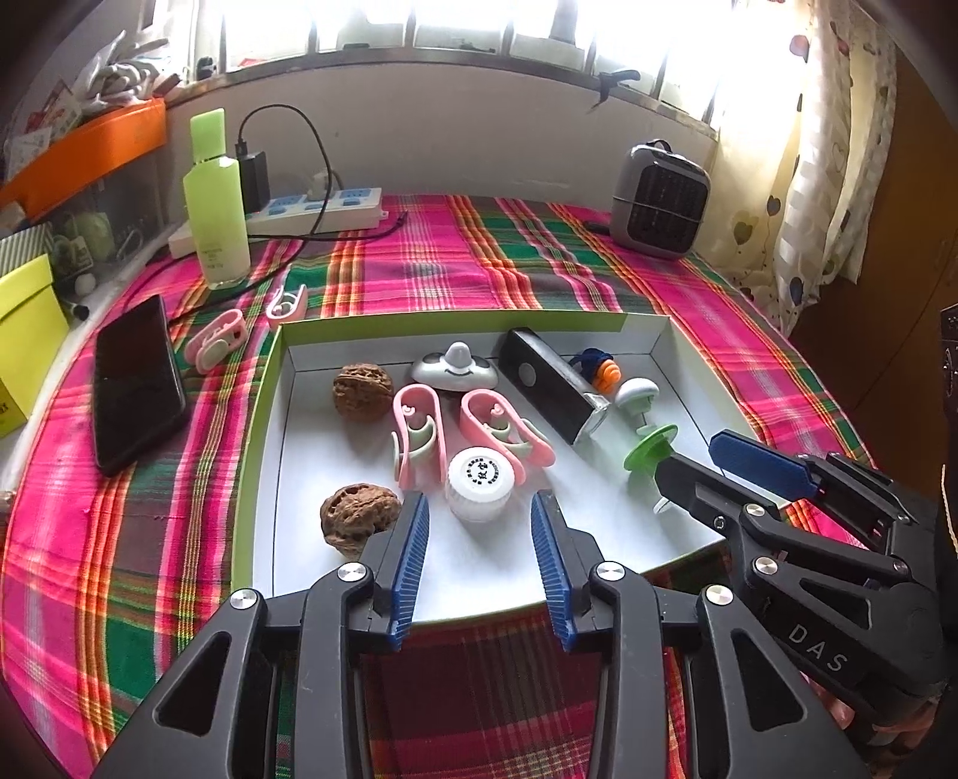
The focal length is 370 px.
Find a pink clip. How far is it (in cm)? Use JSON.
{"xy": [490, 423], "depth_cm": 17.9}
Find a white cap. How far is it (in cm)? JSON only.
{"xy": [480, 480], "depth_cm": 14.6}
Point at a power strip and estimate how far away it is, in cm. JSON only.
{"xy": [354, 209], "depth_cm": 32.3}
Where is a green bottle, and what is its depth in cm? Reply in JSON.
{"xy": [211, 185], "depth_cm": 18.9}
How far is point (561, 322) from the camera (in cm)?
21.2
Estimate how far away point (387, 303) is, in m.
0.25
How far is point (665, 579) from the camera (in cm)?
14.2
